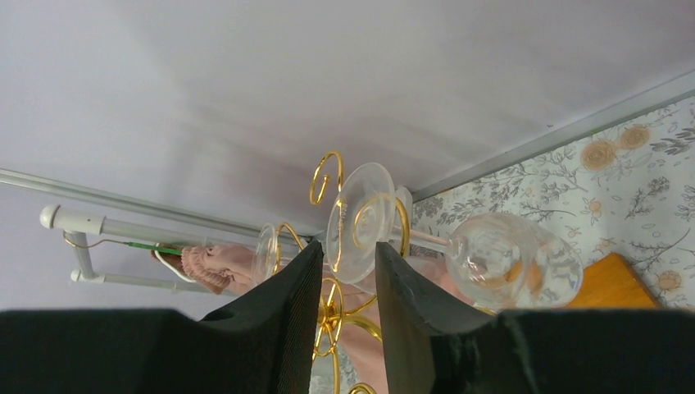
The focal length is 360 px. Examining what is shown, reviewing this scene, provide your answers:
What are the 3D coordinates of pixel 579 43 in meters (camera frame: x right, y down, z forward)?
(0.238, -0.163, 0.364)

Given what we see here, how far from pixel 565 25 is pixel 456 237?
0.854 ft

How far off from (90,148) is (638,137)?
0.874 m

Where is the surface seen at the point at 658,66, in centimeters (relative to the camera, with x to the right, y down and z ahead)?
(33.7, -14.8, 38.3)

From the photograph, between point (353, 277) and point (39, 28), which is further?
point (39, 28)

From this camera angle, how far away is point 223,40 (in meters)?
0.399

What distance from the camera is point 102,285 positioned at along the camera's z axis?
85.1 centimetres

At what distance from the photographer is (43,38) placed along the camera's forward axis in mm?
419

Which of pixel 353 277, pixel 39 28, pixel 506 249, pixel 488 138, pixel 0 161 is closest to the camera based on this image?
pixel 353 277

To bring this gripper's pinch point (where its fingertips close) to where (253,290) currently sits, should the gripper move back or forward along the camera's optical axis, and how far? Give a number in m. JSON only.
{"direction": "back", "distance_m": 0.062}

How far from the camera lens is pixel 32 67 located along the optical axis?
1.540 feet

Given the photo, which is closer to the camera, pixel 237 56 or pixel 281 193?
pixel 237 56

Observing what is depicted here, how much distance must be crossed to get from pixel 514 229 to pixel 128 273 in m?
0.935

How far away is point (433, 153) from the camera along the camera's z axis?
0.595 meters

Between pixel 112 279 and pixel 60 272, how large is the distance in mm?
120

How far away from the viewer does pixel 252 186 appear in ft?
2.568

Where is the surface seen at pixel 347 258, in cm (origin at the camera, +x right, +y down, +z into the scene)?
(-0.2, 3.2, 19.9)

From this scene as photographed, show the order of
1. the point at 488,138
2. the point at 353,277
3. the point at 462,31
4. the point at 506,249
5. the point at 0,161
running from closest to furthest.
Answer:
the point at 353,277
the point at 506,249
the point at 462,31
the point at 488,138
the point at 0,161

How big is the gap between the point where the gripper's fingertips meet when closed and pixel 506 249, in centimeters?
13.3

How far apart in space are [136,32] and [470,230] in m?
0.418

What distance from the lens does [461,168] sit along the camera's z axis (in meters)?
0.631

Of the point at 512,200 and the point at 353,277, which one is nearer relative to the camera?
the point at 353,277

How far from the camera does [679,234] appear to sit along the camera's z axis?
0.348 m

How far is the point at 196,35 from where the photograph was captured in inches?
15.56

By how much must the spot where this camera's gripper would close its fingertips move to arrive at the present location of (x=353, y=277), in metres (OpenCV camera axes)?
(0.002, 0.023, 0.040)

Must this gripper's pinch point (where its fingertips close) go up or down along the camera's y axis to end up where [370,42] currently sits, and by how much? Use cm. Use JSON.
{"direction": "up", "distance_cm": 19.1}

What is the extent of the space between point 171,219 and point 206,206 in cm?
12.6
